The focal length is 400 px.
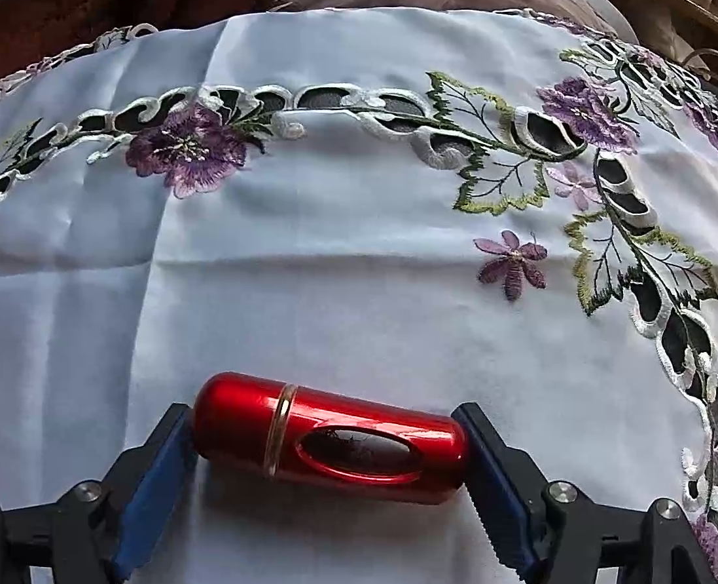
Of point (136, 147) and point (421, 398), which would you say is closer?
point (421, 398)

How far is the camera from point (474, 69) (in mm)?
194

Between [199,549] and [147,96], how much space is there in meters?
0.212

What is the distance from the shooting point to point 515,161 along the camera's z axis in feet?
0.534

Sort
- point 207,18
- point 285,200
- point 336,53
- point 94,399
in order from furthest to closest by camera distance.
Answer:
point 207,18 > point 336,53 > point 285,200 > point 94,399

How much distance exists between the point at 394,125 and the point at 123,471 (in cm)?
16.4

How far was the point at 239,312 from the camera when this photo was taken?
127mm

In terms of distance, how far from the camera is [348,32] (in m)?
0.208

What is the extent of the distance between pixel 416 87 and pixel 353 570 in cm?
20.4

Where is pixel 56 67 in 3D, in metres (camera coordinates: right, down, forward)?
(-0.226, -0.177, 0.207)

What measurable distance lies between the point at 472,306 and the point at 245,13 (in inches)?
15.94

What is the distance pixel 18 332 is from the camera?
4.61 inches

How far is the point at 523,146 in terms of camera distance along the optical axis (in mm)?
169

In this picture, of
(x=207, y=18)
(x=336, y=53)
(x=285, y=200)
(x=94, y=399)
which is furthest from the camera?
(x=207, y=18)

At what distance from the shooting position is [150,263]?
0.134m

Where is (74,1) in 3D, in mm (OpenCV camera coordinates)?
(-380, -413, 342)

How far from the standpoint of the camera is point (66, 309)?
0.405ft

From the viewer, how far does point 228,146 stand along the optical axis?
0.160 meters

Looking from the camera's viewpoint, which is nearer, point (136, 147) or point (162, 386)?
point (162, 386)

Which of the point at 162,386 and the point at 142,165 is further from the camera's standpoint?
the point at 142,165

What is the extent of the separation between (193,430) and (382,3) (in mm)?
358

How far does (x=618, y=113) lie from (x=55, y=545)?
0.987 ft

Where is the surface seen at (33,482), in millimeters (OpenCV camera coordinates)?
(-111, 66, 93)
